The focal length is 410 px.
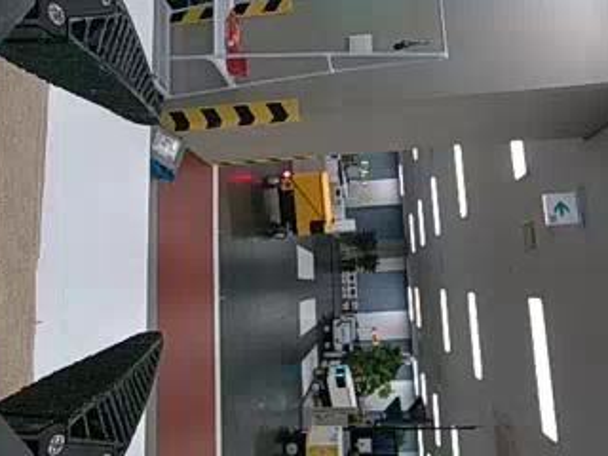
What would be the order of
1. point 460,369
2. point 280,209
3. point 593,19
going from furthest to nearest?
1. point 460,369
2. point 280,209
3. point 593,19

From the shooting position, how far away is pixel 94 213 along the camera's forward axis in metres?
0.505

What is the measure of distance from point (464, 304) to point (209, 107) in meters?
5.800

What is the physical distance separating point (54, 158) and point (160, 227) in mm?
2014

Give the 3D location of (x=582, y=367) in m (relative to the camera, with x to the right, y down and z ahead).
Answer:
(2.116, 1.063, 3.008)

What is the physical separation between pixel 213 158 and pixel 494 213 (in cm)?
359.3

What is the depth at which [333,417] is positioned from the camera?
20.772 feet

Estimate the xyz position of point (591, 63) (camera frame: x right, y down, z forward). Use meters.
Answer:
(1.479, -0.846, 2.022)

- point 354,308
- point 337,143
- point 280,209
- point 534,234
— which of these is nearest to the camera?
point 337,143

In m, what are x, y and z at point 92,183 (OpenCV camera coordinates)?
(-0.252, -0.053, 0.504)

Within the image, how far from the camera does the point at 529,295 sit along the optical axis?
3980mm

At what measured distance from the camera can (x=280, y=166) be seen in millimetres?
5830

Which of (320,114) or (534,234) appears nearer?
(320,114)

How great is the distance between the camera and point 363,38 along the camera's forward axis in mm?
2241

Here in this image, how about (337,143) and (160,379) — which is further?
(337,143)

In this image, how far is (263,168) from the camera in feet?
16.460

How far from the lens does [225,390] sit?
3.284 meters

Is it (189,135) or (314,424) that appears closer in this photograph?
(189,135)

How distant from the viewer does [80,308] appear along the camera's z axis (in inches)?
18.56

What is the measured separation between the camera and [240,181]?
405.6cm

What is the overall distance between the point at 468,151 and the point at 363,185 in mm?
6762

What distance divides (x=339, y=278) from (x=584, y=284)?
9793 millimetres

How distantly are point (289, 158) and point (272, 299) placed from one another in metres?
2.479
